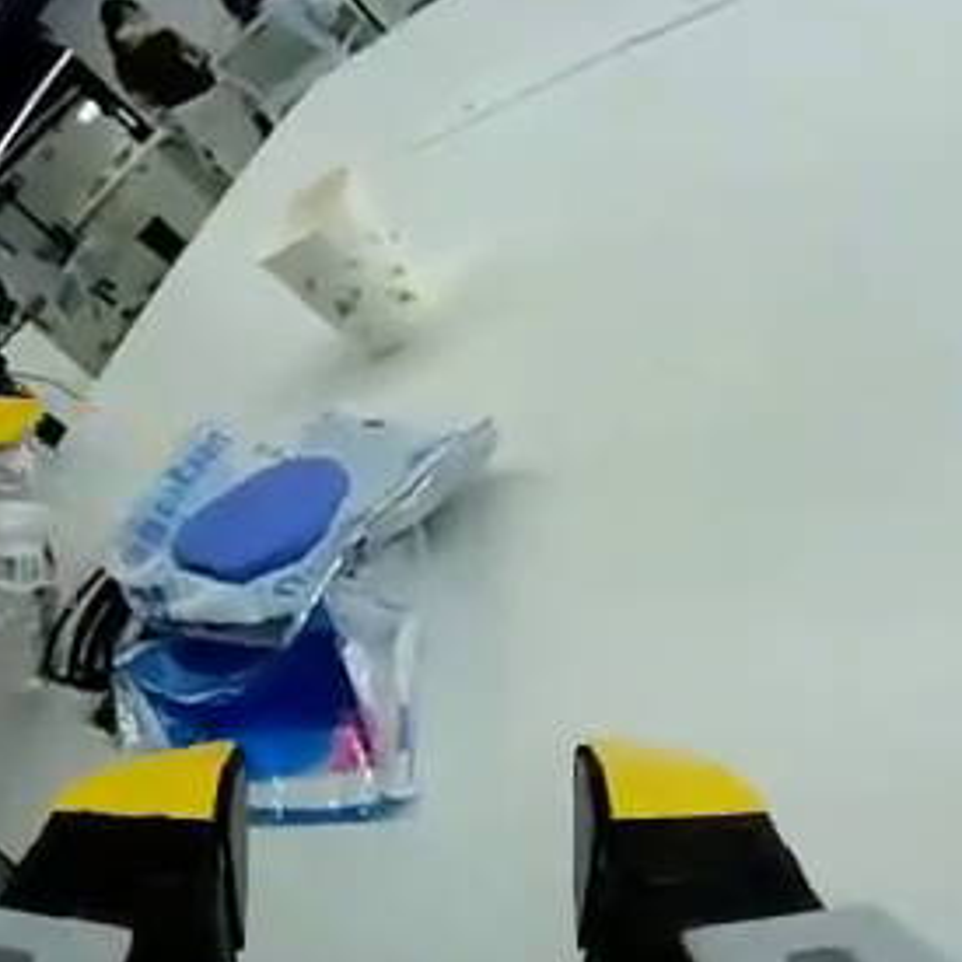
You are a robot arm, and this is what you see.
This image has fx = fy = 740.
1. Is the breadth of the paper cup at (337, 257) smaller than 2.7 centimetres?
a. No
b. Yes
a.
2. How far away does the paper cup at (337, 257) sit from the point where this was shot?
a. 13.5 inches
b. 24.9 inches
a.
